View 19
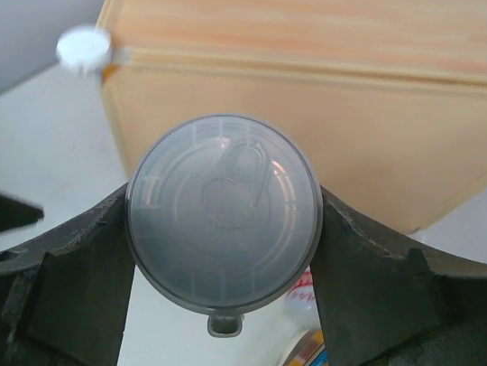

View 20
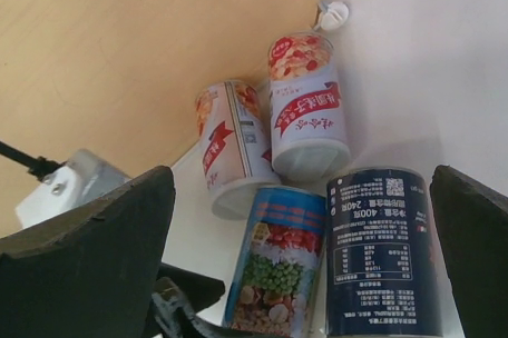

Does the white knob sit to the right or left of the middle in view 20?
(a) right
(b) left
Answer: (a)
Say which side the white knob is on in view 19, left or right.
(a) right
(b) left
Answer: (b)
